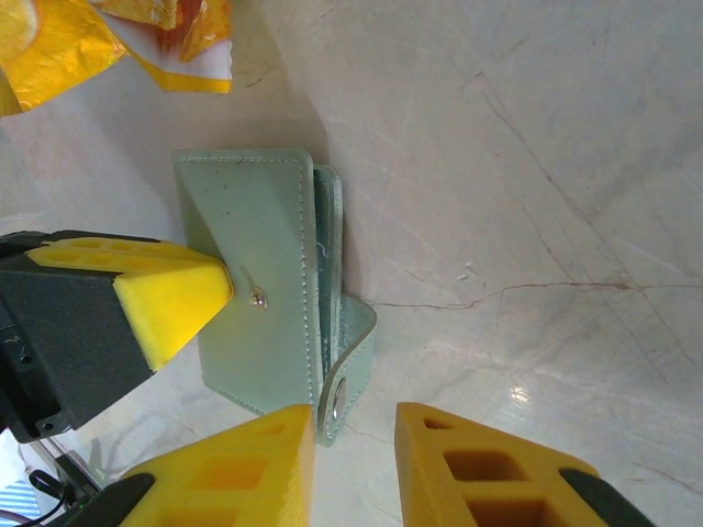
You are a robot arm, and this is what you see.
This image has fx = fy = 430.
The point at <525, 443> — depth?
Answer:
about 7.1 cm
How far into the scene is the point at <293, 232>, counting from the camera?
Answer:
about 13.6 cm
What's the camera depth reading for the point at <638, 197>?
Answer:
about 8.9 cm
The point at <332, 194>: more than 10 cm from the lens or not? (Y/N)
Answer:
Y
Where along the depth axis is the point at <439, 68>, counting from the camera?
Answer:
about 10.7 cm
